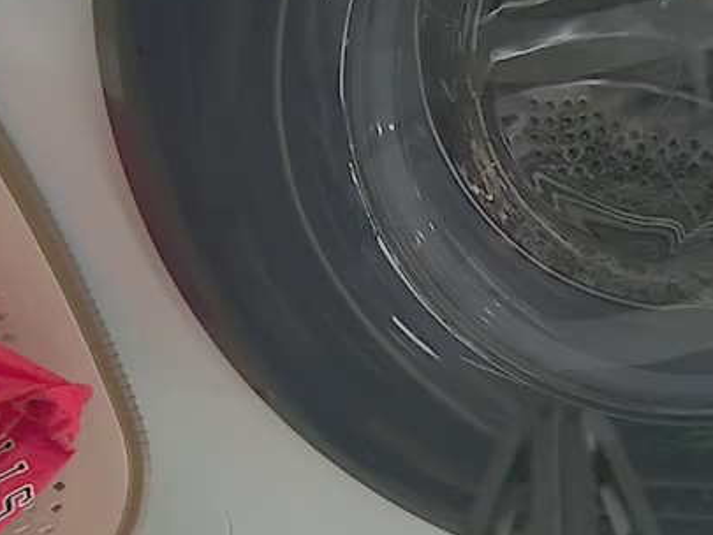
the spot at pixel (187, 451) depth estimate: 51.0 cm
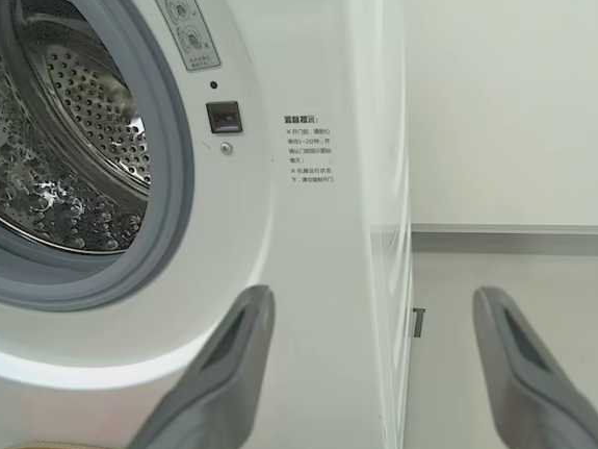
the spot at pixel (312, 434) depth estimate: 43.8 cm
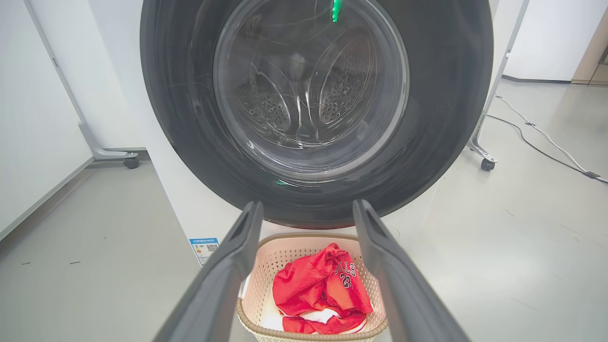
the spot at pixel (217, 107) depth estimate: 38.0 cm
